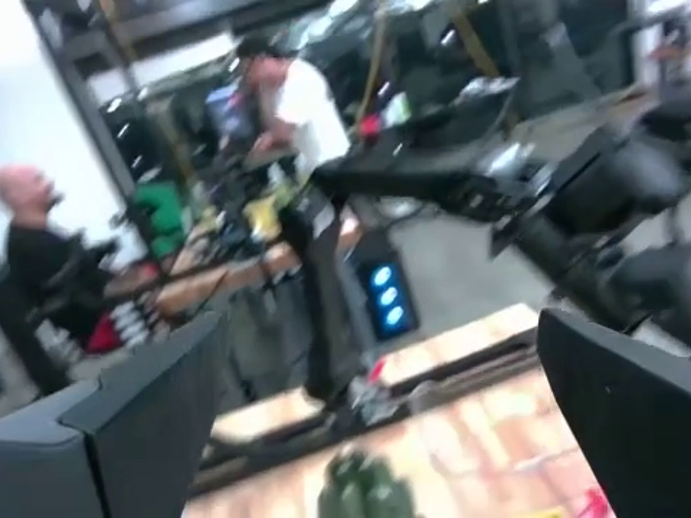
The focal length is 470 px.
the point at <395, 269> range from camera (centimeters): 239
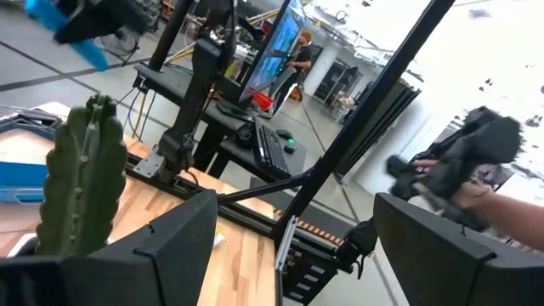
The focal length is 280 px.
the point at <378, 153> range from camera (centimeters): 399
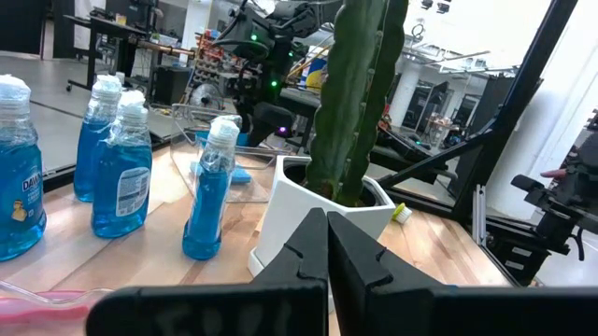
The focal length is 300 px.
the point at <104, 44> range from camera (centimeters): 376
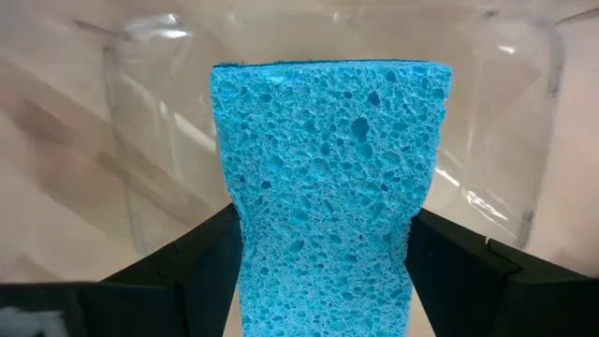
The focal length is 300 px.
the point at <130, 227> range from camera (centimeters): 18
